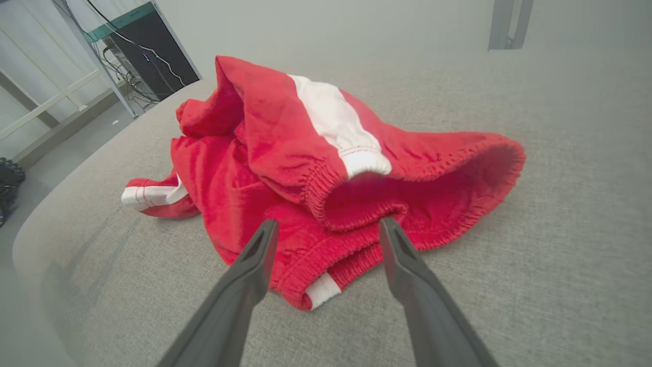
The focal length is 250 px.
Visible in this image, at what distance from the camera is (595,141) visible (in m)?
0.156

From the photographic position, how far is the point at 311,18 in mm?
636

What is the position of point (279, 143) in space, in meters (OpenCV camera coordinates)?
(-0.027, -0.036, 0.149)

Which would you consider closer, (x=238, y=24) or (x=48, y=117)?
(x=238, y=24)

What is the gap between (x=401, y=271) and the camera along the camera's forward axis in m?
0.080

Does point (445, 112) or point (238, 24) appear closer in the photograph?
point (445, 112)

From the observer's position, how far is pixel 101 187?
0.326 meters

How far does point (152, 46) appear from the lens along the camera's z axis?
1.551 metres

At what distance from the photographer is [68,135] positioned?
2073 millimetres

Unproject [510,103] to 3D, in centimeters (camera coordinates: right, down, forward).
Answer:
(15.3, -8.3, 20.2)

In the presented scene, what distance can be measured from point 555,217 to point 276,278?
15.6 cm

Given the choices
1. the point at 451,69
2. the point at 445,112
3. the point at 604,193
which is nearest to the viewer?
the point at 604,193

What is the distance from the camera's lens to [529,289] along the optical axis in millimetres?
118

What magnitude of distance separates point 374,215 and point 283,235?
5.5 centimetres

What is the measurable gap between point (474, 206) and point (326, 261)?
0.083 m

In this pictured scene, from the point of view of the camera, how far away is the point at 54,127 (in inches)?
82.54

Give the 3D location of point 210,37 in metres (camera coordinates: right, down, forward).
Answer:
(-0.378, -0.551, 0.819)

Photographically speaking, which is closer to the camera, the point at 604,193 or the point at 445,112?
the point at 604,193

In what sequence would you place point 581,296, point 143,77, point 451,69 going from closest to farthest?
point 581,296 < point 451,69 < point 143,77

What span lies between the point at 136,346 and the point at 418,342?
20.1 cm

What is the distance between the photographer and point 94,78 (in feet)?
7.345

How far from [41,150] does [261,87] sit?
2.924 meters

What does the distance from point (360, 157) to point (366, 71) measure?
255 mm
